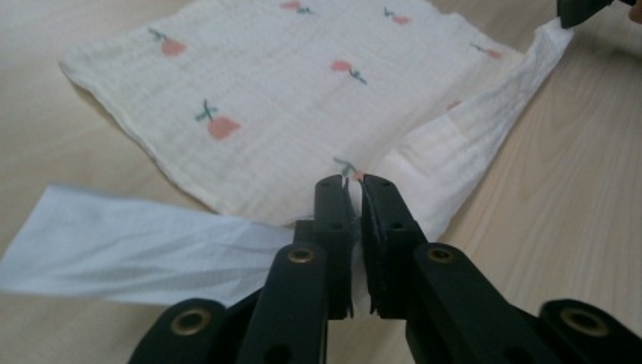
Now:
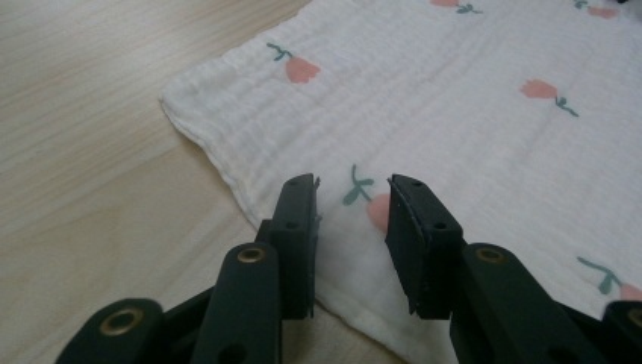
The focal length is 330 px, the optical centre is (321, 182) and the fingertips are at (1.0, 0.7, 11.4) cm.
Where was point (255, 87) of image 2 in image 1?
[136, 57]
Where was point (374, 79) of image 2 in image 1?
[227, 54]
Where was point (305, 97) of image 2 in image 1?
[174, 64]
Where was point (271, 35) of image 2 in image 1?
[153, 25]
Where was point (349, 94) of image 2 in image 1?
[207, 63]
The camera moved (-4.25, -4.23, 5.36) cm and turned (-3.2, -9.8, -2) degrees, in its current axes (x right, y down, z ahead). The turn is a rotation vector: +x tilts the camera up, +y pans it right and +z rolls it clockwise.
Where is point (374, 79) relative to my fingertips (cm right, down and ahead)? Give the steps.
Same point in image 1: (227, 54)
Lens distortion: small
With the camera's turn undone = (227, 54) rotated by (3.2, 9.8, 2) degrees = (289, 35)
Disparity in x = 289 − 374 = -85 px
Pixels from centre = 289 − 321 = -32 px
Depth = (focal length × move right − pixels from centre × move ahead) / disparity = (330 × (-4.25) − (-32) × 5.36) / (-85) = (-1402.5 − (-171.52)) / (-85) = -1230.98 / (-85) = 14.5 cm
Right of the camera = (x − centre x) × depth / focal length = (374 − 321) × 14.5 / 330 = 2.3 cm
Down from the camera = (y − centre y) × depth / focal length = (79 − 182) × 14.5 / 330 = -4.5 cm
From the fingertips = (right, down, depth) − fingertips = (2.3, -4.5, 14.5) − (1.0, 0.7, 11.4) = (1.3, -5.2, 3.1) cm
Between the fingers? no
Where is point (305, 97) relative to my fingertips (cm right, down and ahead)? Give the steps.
Same point in image 1: (174, 64)
Lens distortion: small
With the camera's turn undone = (174, 64) rotated by (3.2, 9.8, 2) degrees = (239, 46)
Disparity in x = 239 − 305 = -66 px
Pixels from centre = 239 − 321 = -82 px
Depth = (focal length × move right − pixels from centre × move ahead) / disparity = (330 × (-4.25) − (-82) × 5.36) / (-66) = (-1402.5 − (-439.52)) / (-66) = -962.98 / (-66) = 14.6 cm
Right of the camera = (x − centre x) × depth / focal length = (305 − 321) × 14.6 / 330 = -0.7 cm
Down from the camera = (y − centre y) × depth / focal length = (97 − 182) × 14.6 / 330 = -3.8 cm
From the fingertips = (right, down, depth) − fingertips = (-0.7, -3.8, 14.6) − (1.0, 0.7, 11.4) = (-1.7, -4.5, 3.2) cm
Between the fingers? no
